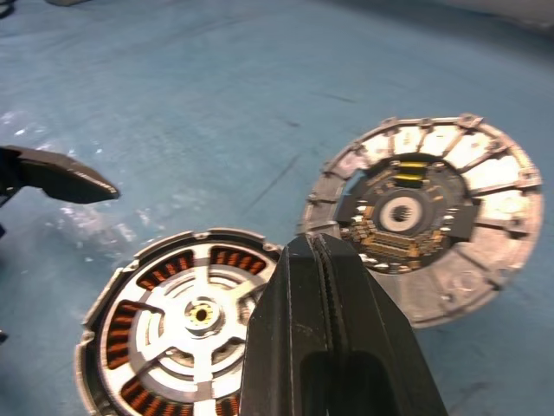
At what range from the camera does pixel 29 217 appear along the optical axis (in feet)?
0.769

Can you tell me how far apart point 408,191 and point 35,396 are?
19.1 cm

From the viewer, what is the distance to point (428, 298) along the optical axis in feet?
0.383

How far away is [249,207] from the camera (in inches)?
9.00

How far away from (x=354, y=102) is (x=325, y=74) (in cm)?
6.5

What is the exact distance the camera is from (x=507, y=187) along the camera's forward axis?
0.117 metres

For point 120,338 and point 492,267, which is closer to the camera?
point 492,267

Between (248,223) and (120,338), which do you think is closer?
(120,338)

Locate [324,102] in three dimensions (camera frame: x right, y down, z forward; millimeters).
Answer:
(46, -100, 319)

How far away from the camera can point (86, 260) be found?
0.674 ft

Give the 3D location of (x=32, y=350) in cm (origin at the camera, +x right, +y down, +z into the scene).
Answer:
(-12.2, 7.1, 16.9)

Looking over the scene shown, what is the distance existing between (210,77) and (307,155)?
0.566 ft

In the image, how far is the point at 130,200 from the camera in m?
0.239

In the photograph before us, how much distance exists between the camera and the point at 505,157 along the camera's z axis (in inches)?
4.72

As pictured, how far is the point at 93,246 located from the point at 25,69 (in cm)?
34.0

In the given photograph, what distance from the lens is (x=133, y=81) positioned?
14.59 inches

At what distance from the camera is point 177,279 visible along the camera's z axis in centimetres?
15.5

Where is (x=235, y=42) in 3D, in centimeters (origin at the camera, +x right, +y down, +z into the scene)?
(-5.0, -21.3, 43.2)

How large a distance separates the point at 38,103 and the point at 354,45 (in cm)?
36.1

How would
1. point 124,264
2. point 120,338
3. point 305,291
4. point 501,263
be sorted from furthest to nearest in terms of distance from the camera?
point 124,264 → point 120,338 → point 501,263 → point 305,291

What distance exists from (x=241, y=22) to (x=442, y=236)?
1.521 ft

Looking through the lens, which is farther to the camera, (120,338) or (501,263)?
(120,338)

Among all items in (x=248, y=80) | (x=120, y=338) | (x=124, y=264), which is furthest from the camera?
(x=248, y=80)
